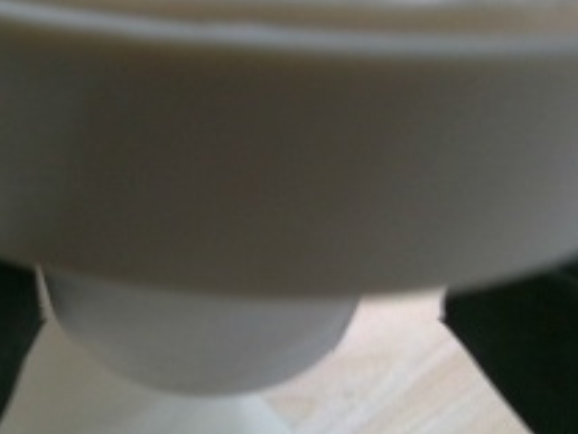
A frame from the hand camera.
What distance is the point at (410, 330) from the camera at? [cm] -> 27.3
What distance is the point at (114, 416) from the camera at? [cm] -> 20.6
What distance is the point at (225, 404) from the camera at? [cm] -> 21.8
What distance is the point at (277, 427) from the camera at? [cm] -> 21.4
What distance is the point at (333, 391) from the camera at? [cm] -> 24.0
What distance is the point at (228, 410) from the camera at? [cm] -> 21.6
